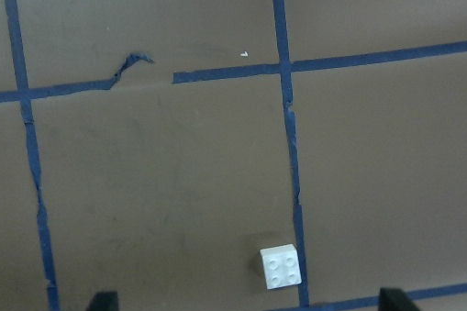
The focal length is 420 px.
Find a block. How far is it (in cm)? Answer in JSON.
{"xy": [281, 259], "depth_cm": 38.7}
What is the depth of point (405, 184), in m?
0.409
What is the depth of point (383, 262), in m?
0.414
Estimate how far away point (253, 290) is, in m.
0.409
